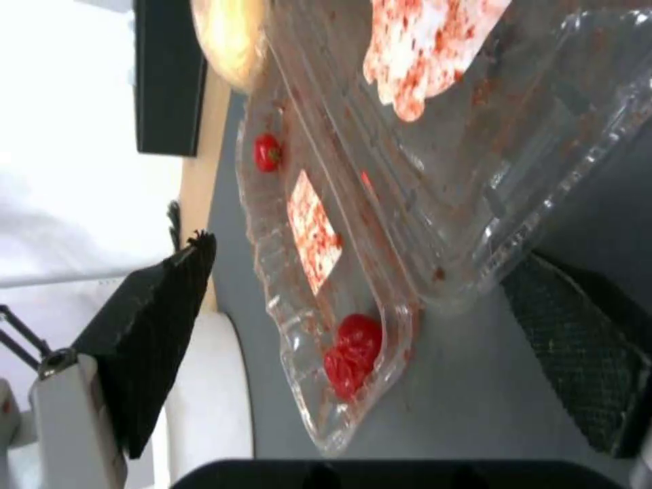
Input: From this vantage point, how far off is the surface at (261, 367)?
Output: 339 mm
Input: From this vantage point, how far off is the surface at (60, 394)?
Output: 63 mm
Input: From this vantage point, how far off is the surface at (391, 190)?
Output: 169 mm
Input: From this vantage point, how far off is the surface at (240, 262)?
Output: 388 mm
